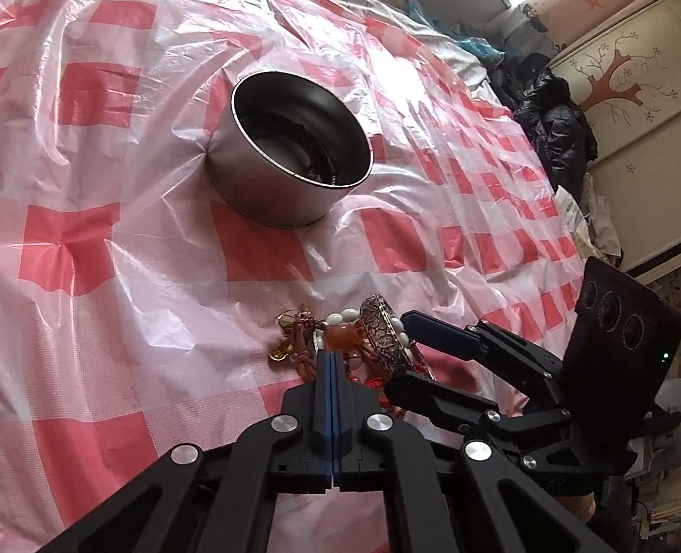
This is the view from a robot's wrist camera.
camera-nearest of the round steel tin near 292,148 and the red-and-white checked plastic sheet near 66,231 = the red-and-white checked plastic sheet
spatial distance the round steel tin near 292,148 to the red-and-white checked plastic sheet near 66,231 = 154 millimetres
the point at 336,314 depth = 179 millimetres
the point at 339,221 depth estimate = 220 millimetres
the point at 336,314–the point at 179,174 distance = 119 millimetres
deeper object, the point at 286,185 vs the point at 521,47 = the point at 521,47
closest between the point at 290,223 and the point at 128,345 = the point at 128,345
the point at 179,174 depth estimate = 155 millimetres
